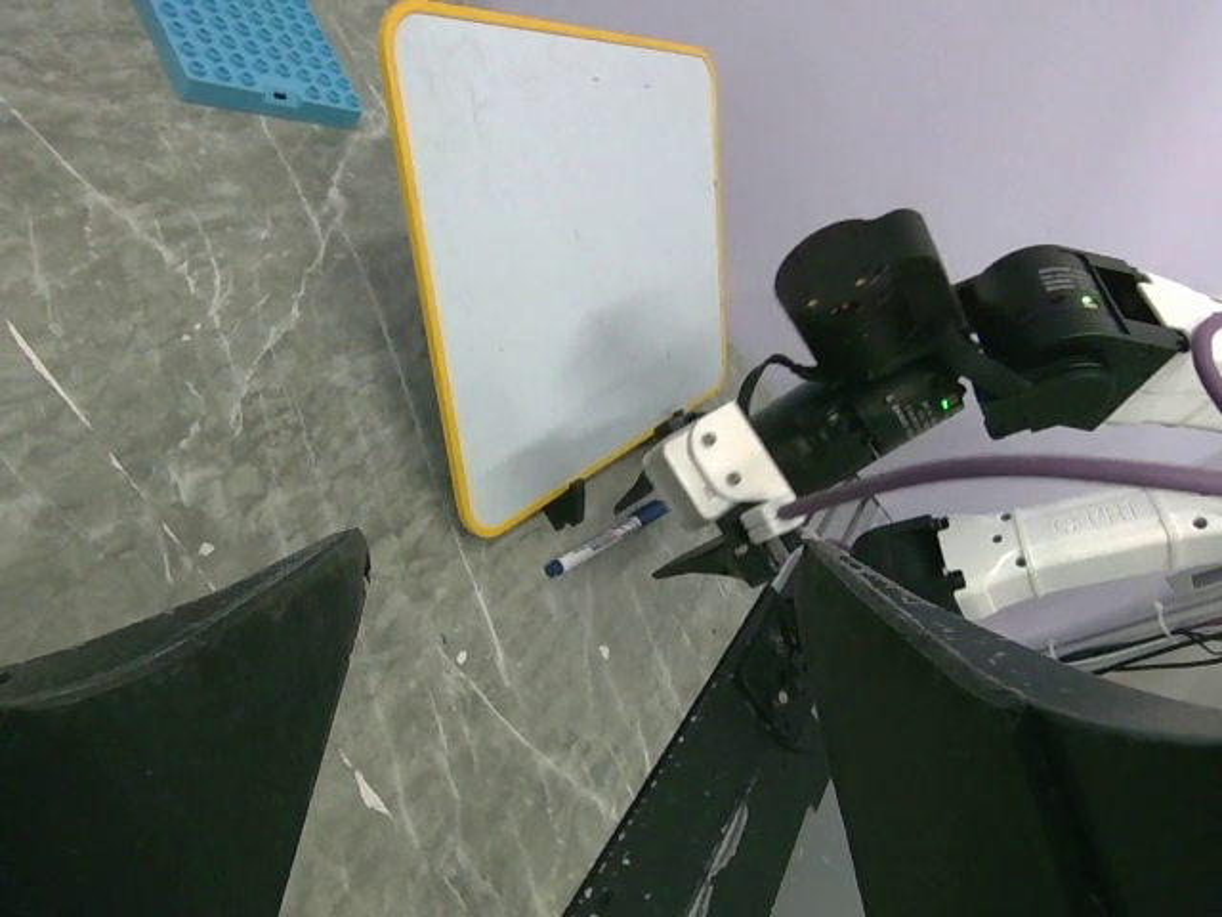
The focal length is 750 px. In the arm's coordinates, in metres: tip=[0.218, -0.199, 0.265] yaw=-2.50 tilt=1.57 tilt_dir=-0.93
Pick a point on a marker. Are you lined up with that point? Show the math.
Marker: pixel (554, 564)
Spot straight below the gripper: (205, 812)
Gap right in the picture ~ 0.155 m
Gap up in the picture ~ 0.176 m
Picture right, in the arm's axes = (cos(yaw), sin(yaw)) = (cos(-2.50), sin(-2.50)) = (-0.801, -0.598)
Picture up, in the arm's axes = (-sin(yaw), cos(yaw)) = (0.598, -0.801)
Move = gap right * picture right + gap up * picture up = 0.155 * (-0.801, -0.598) + 0.176 * (0.598, -0.801) = (-0.019, -0.234) m
Target = tip + move = (0.218, -0.199) + (-0.019, -0.234) = (0.199, -0.433) m
Distance to move = sqrt((-0.019)**2 + (-0.234)**2) = 0.235 m
Lined up (within 0.02 m)? 0.235 >= 0.02, so no
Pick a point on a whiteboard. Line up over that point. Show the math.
Whiteboard: pixel (558, 144)
Spot straight below the gripper: (205, 812)
Gap right in the picture ~ 0.038 m
Gap up in the picture ~ 0.351 m
Picture right, in the arm's axes = (cos(yaw), sin(yaw)) = (cos(-2.50), sin(-2.50)) = (-0.801, -0.598)
Picture up, in the arm's axes = (-sin(yaw), cos(yaw)) = (0.598, -0.801)
Move = gap right * picture right + gap up * picture up = 0.038 * (-0.801, -0.598) + 0.351 * (0.598, -0.801) = (0.179, -0.304) m
Target = tip + move = (0.218, -0.199) + (0.179, -0.304) = (0.397, -0.503) m
Distance to move = sqrt(0.179**2 + (-0.304)**2) = 0.353 m
Already lined up (within 0.02 m)? 0.353 >= 0.02, so no
